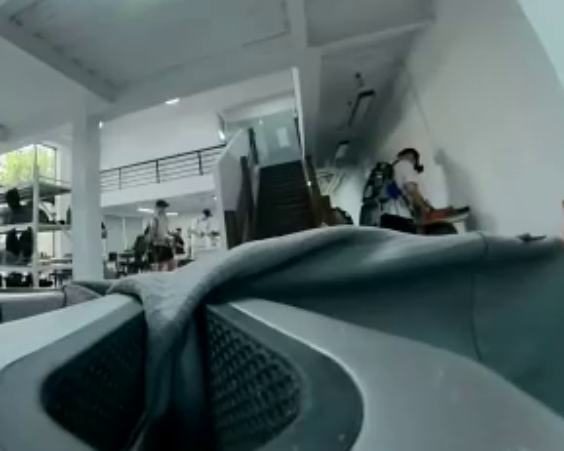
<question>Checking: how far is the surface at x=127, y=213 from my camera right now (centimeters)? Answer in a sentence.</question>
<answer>The surface at x=127, y=213 has a depth from the camera of 516.3 cm.</answer>
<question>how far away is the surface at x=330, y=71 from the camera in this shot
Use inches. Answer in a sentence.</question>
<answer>Relative to the camera, the surface at x=330, y=71 sits at a depth of 129.6 in.</answer>
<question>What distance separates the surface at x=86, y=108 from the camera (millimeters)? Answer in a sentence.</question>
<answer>The z-distance from the camera to the surface at x=86, y=108 is 2538 mm.</answer>
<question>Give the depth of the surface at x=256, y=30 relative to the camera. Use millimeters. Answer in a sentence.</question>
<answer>In camera coordinates, the surface at x=256, y=30 has a depth of 2238 mm.</answer>
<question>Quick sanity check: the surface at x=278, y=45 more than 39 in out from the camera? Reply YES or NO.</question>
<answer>YES.</answer>
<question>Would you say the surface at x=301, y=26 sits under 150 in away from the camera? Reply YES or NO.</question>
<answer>YES.</answer>
